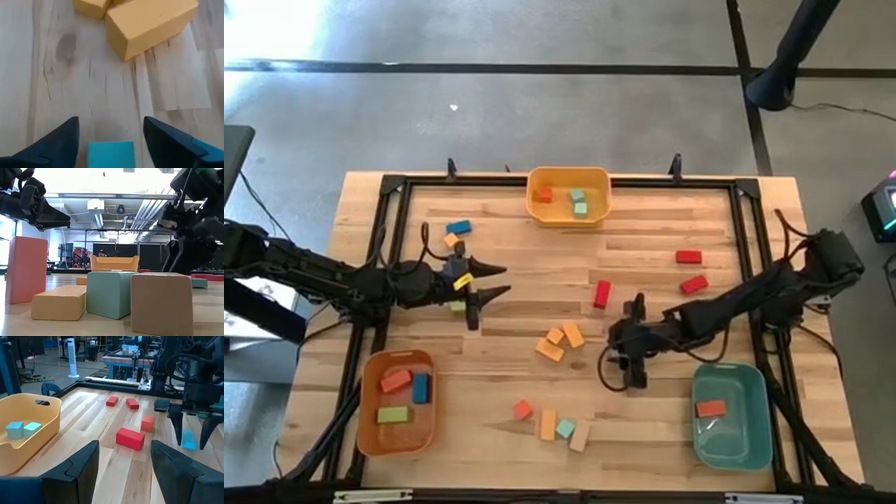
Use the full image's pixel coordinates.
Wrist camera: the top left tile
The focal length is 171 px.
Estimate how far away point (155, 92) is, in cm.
13.1
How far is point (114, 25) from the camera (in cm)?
11.9
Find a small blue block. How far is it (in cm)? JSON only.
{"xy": [109, 164], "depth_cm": 9.2}
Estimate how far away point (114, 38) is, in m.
0.13
